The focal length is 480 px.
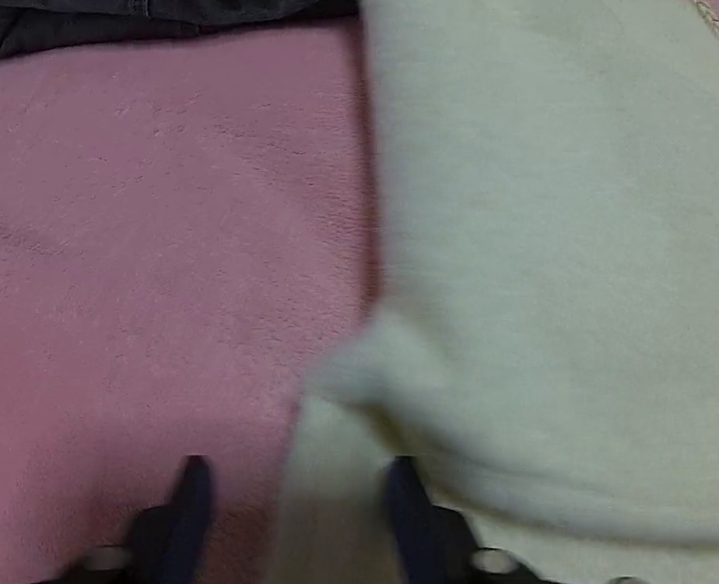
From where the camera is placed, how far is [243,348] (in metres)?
0.150

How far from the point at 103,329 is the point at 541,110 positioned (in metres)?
0.187

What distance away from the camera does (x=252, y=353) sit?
149 mm

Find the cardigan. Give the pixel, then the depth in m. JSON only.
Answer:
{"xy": [608, 255], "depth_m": 0.150}

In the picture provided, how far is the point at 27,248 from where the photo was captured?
0.167m

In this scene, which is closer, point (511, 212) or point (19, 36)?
point (511, 212)

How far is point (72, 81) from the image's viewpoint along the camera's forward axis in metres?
0.214

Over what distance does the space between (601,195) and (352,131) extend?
0.100 meters

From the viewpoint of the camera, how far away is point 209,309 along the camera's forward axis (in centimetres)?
15.5

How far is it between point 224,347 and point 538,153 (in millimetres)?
132

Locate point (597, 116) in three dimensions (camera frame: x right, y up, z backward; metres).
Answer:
(0.103, 0.076, -0.177)

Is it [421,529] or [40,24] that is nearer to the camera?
[421,529]

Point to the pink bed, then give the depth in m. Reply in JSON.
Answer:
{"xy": [22, 255], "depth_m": 0.165}

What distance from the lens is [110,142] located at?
0.625ft

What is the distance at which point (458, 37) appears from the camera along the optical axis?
0.184 m

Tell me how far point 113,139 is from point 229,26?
0.090 m

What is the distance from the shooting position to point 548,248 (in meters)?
0.149

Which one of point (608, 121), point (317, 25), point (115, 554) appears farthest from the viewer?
point (317, 25)

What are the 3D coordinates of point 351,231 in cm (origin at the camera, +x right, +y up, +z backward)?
(-0.3, 2.1, -16.8)
